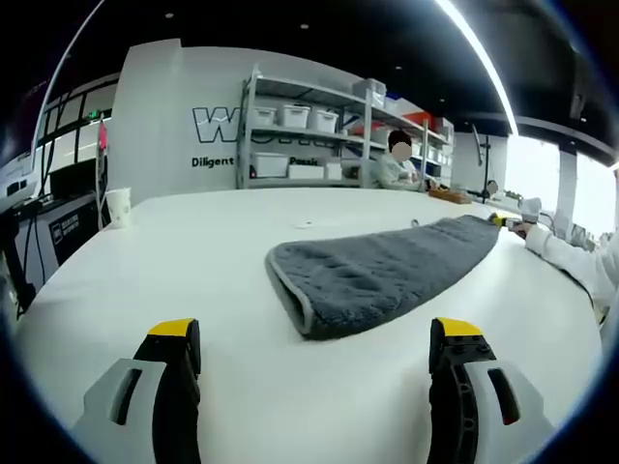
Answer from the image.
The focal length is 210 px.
- distance from camera to the surface at (268,275)? (Unit: cm) Just the number.
= 20.8
- I'd like to know the distance between the surface at (253,232) and the surface at (146,261). (Unit: cm) Just the number.
= 18.5
- From the camera, how far is the surface at (253,232)? (Unit: cm) Just the number.
= 33.9
